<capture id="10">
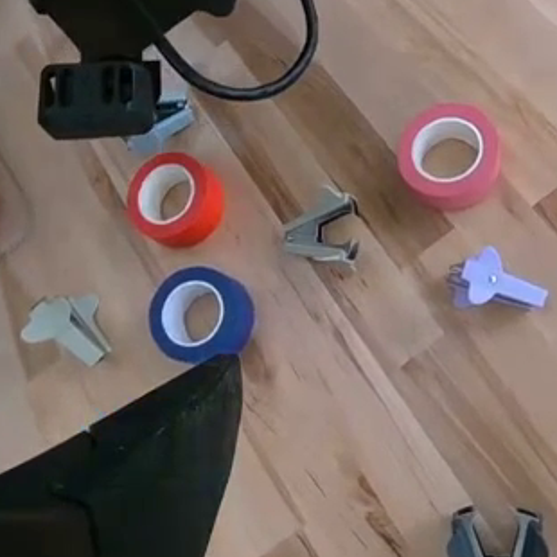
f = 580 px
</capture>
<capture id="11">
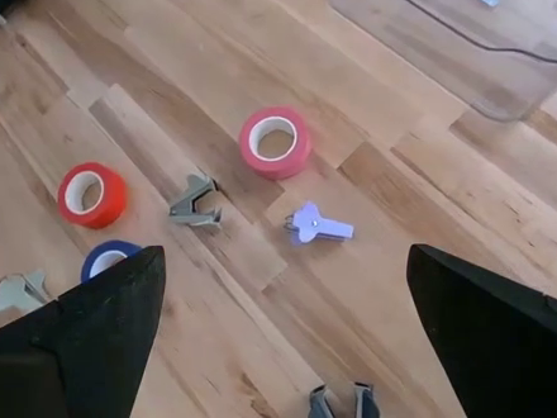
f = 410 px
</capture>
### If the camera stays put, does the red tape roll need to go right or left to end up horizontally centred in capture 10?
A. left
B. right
B

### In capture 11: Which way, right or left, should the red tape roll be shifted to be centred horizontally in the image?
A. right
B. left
A

